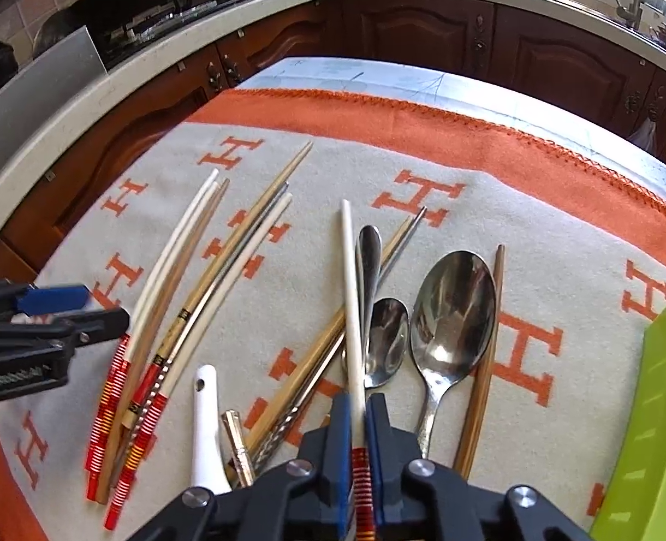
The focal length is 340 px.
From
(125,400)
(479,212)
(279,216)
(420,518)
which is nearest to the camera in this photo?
(420,518)

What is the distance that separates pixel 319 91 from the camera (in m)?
0.317

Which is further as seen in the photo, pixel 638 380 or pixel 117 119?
pixel 117 119

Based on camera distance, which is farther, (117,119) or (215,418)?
(117,119)

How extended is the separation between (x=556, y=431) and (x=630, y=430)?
47mm

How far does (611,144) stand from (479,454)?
34.3 centimetres

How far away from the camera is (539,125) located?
262mm

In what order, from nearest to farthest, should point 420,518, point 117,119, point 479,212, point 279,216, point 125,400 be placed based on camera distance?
point 420,518
point 125,400
point 479,212
point 279,216
point 117,119

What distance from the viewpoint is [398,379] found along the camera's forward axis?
0.145m

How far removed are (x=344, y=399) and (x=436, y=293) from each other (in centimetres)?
6.8

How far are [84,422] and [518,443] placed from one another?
24.5cm

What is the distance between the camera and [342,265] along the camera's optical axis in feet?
0.611

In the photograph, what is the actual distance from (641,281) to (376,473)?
0.706 feet

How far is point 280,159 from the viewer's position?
25.6 centimetres

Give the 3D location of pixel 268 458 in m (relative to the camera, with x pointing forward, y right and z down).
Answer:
(0.130, -0.030, 0.083)

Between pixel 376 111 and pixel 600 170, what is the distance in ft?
0.685

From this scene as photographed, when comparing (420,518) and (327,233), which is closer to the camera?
(420,518)

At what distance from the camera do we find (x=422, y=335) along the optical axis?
14.4 cm

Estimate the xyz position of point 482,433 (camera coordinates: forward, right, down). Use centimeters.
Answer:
(12.4, 6.6, 7.1)

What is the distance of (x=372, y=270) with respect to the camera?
17.4 centimetres

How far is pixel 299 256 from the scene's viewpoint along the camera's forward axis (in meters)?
0.195

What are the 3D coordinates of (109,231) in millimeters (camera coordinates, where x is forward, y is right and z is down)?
(249, -198, -42)

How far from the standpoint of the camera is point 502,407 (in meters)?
0.129
